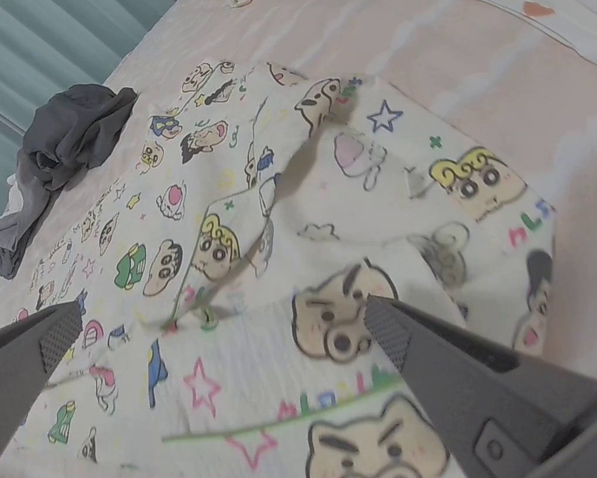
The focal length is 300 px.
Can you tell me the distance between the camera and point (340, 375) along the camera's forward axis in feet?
0.460

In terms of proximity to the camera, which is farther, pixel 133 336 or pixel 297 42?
pixel 297 42

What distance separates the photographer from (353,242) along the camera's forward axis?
17.3cm

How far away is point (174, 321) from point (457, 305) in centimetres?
17.2

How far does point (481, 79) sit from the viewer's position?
164mm

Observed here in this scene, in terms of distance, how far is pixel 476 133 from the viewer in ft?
0.519

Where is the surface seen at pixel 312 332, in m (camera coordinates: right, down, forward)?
(0.008, 0.045, 0.152)

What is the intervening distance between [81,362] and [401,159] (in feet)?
1.064

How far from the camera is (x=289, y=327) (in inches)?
6.18

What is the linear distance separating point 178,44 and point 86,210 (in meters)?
0.413

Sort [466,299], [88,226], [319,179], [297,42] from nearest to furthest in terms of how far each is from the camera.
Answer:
1. [466,299]
2. [319,179]
3. [297,42]
4. [88,226]

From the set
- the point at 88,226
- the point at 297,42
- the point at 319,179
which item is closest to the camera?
the point at 319,179

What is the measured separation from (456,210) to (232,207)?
145 millimetres

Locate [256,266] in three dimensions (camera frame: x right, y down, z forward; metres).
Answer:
(-0.027, 0.019, 0.205)

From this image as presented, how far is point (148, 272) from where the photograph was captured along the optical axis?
257mm

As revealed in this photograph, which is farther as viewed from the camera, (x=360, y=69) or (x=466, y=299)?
(x=360, y=69)

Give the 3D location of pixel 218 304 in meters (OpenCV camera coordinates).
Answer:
(-0.052, 0.046, 0.203)

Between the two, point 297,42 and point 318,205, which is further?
point 297,42

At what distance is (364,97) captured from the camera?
0.204 m

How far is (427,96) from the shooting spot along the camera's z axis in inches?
7.16

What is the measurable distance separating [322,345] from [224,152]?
195 millimetres

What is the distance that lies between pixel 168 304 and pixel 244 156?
0.448ft

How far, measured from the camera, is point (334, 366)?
0.468 feet
